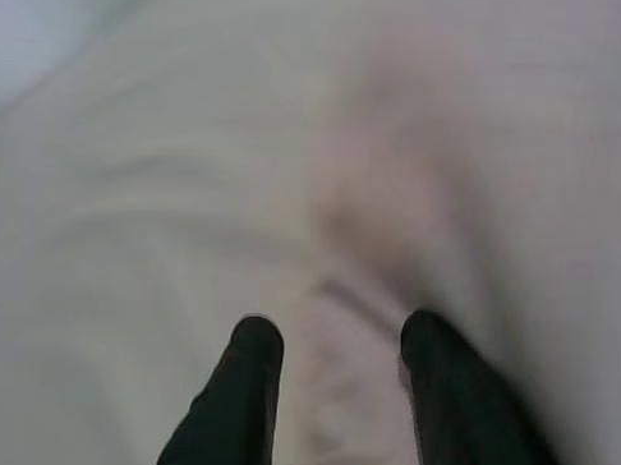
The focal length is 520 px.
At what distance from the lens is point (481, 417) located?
0.071 metres

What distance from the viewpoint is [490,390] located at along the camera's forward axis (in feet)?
0.246

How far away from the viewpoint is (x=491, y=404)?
2.85 inches

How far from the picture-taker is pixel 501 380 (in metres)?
0.078

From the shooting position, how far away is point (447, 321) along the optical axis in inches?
3.30

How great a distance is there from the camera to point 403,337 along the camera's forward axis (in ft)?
0.284
